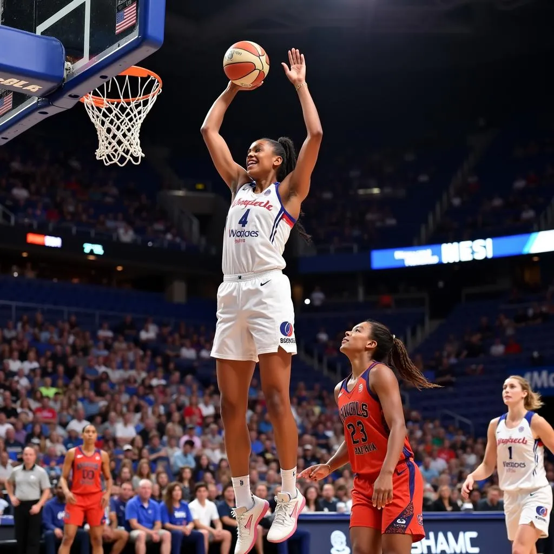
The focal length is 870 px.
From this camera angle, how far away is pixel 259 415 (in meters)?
19.5

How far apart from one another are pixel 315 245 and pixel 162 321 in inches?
239

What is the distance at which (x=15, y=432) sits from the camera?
15172 millimetres

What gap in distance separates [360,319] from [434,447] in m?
8.45

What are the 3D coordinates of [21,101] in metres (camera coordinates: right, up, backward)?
(-1.89, 1.30, -6.39)

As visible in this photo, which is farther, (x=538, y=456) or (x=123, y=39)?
(x=538, y=456)

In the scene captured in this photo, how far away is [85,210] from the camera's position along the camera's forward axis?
25.5 m

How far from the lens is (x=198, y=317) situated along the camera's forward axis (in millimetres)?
27000

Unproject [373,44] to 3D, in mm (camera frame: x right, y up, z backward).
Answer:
(2879, 6966, -25938)

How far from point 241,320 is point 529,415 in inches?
162

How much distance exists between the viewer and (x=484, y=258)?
24969 mm

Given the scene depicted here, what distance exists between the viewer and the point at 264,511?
215 inches

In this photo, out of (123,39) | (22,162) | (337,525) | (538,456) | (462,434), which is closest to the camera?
(123,39)

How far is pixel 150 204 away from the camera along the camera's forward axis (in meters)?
27.7

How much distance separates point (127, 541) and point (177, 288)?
1712 cm

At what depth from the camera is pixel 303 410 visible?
20.9 metres

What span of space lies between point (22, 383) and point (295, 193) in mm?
13114

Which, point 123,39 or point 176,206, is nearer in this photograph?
point 123,39

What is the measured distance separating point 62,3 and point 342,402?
3.41 metres

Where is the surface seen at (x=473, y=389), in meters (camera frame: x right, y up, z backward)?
(5.25, -3.02, -23.17)

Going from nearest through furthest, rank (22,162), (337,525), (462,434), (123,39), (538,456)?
1. (123,39)
2. (538,456)
3. (337,525)
4. (462,434)
5. (22,162)

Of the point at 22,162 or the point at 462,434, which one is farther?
the point at 22,162

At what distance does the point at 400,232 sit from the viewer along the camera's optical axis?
28062 millimetres
